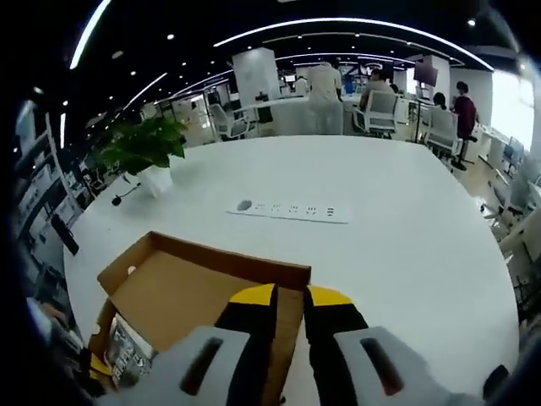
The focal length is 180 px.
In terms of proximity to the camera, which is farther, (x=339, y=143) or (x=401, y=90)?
(x=401, y=90)

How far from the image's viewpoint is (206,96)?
15.332 ft

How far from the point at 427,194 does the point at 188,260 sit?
0.600m

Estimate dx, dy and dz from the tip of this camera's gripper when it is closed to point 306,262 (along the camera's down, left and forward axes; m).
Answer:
(0.043, -0.029, 0.172)

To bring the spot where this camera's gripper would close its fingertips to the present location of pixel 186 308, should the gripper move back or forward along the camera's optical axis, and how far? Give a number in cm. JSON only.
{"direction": "forward", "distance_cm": 5.5}

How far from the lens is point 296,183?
0.509m

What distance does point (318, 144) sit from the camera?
29.30 inches

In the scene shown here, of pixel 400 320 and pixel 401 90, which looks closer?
pixel 400 320

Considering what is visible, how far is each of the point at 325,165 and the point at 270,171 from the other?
0.600 ft

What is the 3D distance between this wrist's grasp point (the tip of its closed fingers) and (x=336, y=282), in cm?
16.5

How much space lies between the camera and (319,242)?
0.331 m

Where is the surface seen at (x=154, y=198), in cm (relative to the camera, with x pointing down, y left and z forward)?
(-3.4, 53.0, 59.2)

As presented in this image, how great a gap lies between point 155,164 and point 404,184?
82.5cm

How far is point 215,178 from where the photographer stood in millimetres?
618

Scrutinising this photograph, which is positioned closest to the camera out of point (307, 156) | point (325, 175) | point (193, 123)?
point (325, 175)

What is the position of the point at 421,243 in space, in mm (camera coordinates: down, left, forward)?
(74, -280, 277)

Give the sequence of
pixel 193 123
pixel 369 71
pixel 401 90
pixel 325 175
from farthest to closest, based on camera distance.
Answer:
pixel 193 123 → pixel 401 90 → pixel 369 71 → pixel 325 175

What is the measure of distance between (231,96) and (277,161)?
218.22 inches

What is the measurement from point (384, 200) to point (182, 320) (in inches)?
18.69

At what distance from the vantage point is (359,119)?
6.792 feet

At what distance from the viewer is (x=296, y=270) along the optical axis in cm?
20.4

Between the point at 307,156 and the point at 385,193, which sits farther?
the point at 307,156

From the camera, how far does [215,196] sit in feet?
1.686

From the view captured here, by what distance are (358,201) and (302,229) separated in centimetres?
16.2

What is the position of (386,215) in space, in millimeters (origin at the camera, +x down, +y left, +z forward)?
(20, -235, 357)

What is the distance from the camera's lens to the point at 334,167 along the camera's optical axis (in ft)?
1.819

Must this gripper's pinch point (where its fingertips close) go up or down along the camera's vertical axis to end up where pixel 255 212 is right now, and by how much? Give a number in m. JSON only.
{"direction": "up", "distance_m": 0.041}
